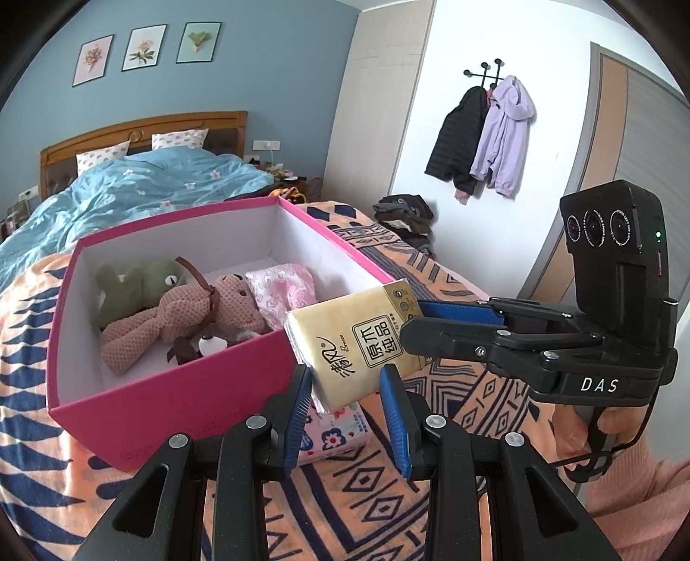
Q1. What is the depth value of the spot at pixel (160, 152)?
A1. About 112.7 cm from the camera.

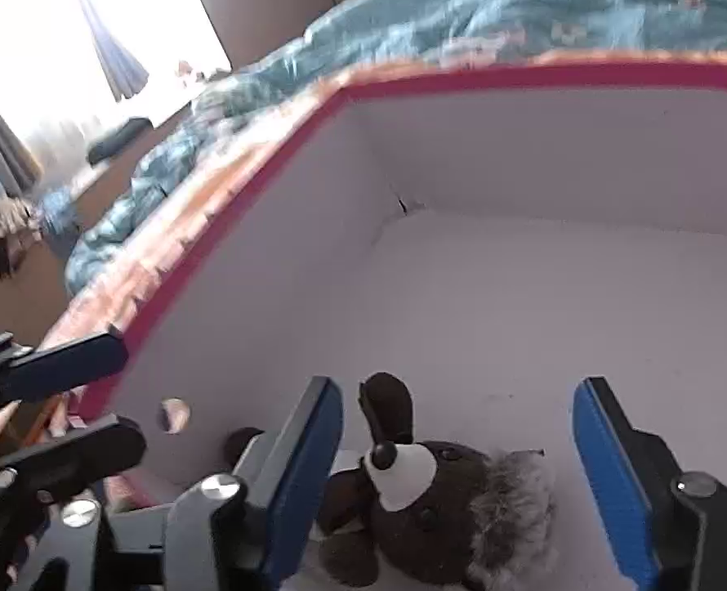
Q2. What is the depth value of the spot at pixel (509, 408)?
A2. About 21.9 cm from the camera.

